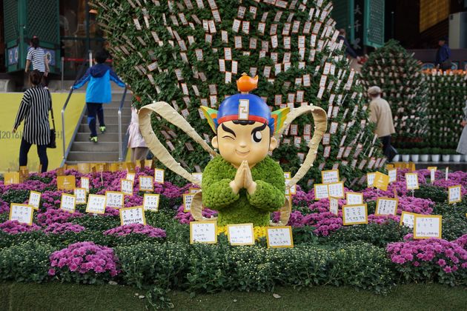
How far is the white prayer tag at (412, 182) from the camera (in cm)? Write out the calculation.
Opposite edges: (411, 172), (411, 190)
True size ~ 18.9 cm
Size in pixels = 190 - 172 = 18 px
Focal length ~ 700 px
Depth = focal length * true size / size in pixels = 700 * 18.9 / 18 = 735.0 cm
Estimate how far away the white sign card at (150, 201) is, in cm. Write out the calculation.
Opposite edges: (151, 193), (151, 211)
True size ~ 16.8 cm
Size in pixels = 211 - 193 = 18 px
Depth = focal length * true size / size in pixels = 700 * 16.8 / 18 = 653.3 cm
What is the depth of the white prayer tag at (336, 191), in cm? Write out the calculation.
Opposite edges: (340, 181), (340, 198)
True size ~ 16.7 cm
Size in pixels = 198 - 181 = 17 px
Depth = focal length * true size / size in pixels = 700 * 16.7 / 17 = 687.6 cm
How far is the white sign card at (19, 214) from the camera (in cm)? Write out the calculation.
Opposite edges: (9, 212), (33, 215)
True size ~ 20.4 cm
Size in pixels = sqrt((33 - 9)**2 + (215 - 212)**2) = 24 px
Depth = focal length * true size / size in pixels = 700 * 20.4 / 24 = 595.0 cm
